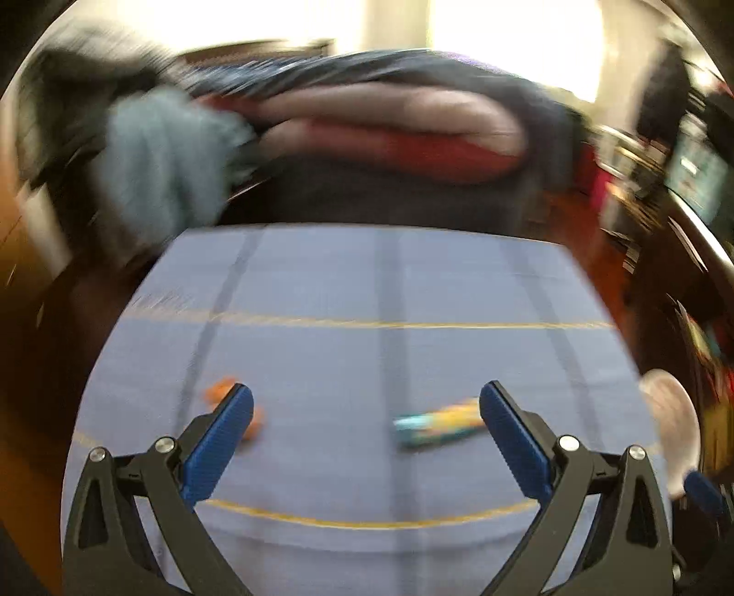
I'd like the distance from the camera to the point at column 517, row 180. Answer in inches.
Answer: approximately 16.5 inches
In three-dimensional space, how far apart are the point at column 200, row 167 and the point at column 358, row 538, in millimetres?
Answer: approximately 625 millimetres
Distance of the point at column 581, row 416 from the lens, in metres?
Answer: approximately 0.176 metres
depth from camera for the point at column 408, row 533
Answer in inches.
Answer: approximately 5.1 inches
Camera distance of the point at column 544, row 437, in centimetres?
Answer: approximately 6.9 centimetres
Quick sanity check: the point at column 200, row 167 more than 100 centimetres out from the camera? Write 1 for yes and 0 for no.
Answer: 0
